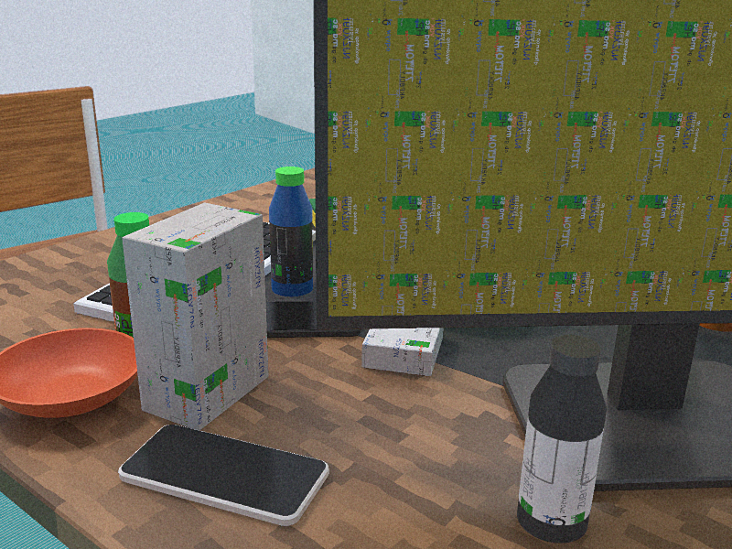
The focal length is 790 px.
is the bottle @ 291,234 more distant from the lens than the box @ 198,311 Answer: Yep
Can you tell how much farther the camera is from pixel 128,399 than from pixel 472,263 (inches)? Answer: 3.7
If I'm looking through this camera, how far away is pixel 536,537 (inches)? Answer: 20.6
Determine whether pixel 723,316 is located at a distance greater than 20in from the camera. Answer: Yep
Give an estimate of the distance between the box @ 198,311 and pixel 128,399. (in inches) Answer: 5.2
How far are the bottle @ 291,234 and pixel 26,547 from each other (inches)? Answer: 48.9
